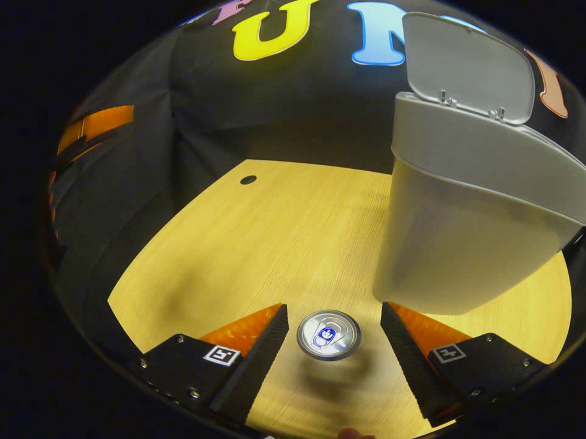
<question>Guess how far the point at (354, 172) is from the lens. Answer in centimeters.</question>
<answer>Approx. 50.6 centimeters.</answer>
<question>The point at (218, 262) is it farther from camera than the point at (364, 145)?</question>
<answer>No.</answer>
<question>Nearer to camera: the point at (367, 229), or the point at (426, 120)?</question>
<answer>The point at (426, 120).</answer>
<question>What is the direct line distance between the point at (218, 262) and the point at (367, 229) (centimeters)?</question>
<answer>Approx. 29.8 centimeters.</answer>
